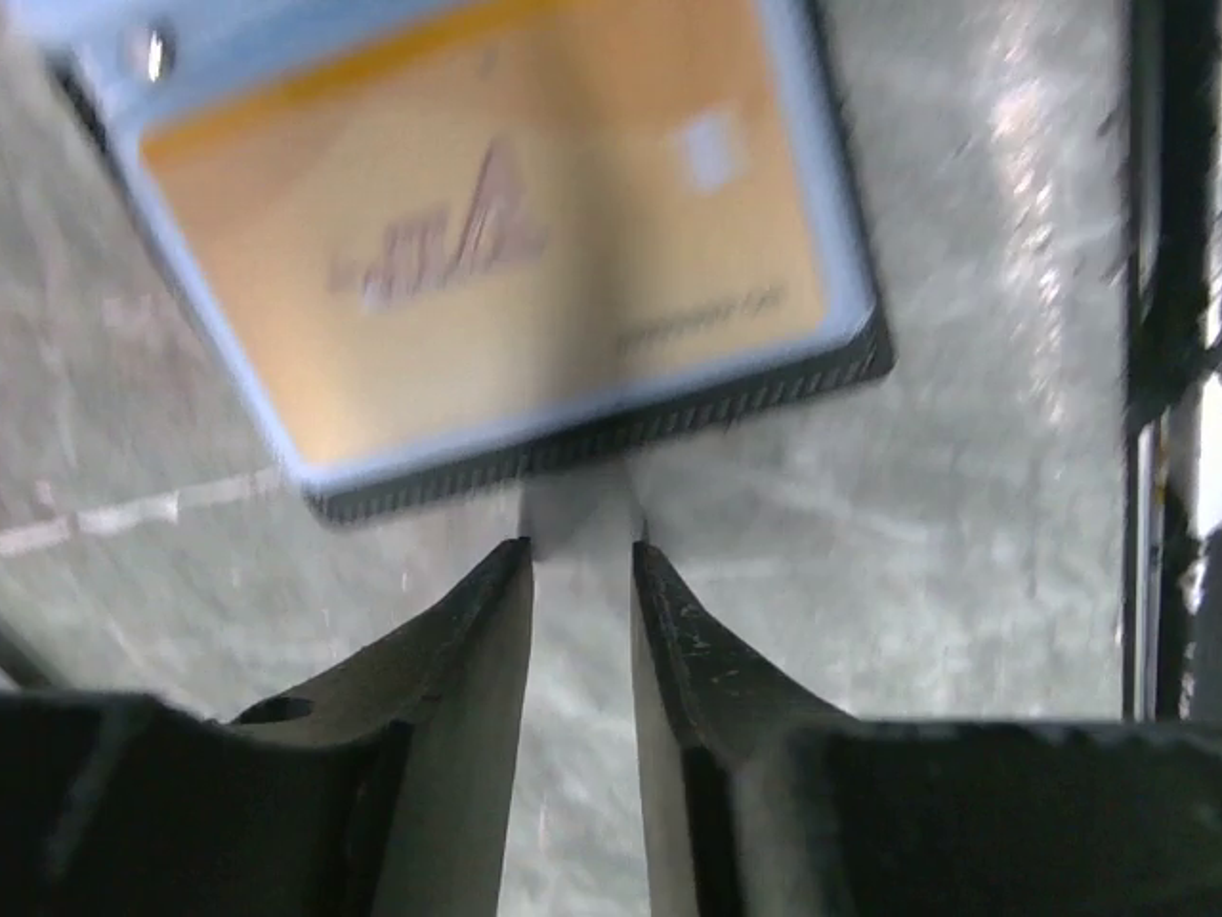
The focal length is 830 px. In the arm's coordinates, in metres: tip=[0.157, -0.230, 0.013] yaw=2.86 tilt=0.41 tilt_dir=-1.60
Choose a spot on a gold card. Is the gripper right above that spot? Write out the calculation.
Gold card: at (489, 214)
Where the gripper would land: (585, 543)
Error right in the image ≈ -0.011 m
Error up in the image ≈ 0.062 m
Image right, in the arm's axes = (cos(yaw), sin(yaw)) = (cos(2.86), sin(2.86)) = (-0.961, 0.278)
Image up, in the arm's axes = (-sin(yaw), cos(yaw)) = (-0.278, -0.961)
Move = error right × image right + error up × image up = -0.011 × (-0.961, 0.278) + 0.062 × (-0.278, -0.961) = (-0.007, -0.063) m
Target = tip + move = (0.157, -0.230) + (-0.007, -0.063) = (0.150, -0.293) m
Distance to move = √((-0.007)² + (-0.063)²) = 0.063 m
Lined up (within 0.02 m)? 0.063 ≥ 0.02, so no
